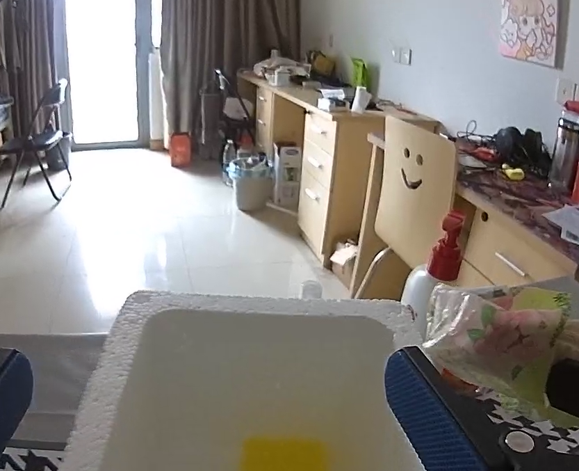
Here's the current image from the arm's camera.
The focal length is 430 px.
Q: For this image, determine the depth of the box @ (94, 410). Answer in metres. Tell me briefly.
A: About 0.16 m.
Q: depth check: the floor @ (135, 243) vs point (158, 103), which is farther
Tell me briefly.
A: Point (158, 103).
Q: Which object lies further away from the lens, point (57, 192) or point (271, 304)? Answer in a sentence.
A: I'd go with point (57, 192).
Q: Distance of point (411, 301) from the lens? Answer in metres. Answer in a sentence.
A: The camera is 0.35 m from point (411, 301).
